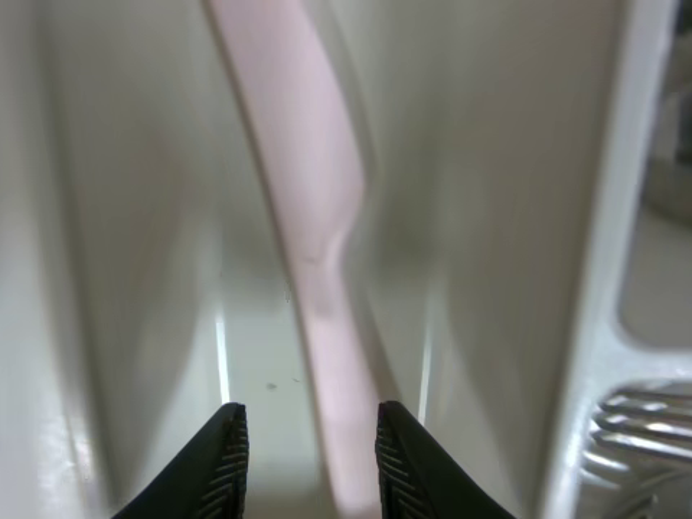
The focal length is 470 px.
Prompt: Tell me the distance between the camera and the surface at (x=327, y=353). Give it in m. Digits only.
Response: 0.122

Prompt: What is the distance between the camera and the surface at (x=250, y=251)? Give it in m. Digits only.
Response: 0.116

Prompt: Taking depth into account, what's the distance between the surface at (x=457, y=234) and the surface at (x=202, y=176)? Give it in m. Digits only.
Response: 0.063

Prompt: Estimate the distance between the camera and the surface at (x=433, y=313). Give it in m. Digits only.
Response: 0.120

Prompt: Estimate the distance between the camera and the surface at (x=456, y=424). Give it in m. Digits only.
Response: 0.127

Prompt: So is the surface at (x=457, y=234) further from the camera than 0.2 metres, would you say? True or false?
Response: false

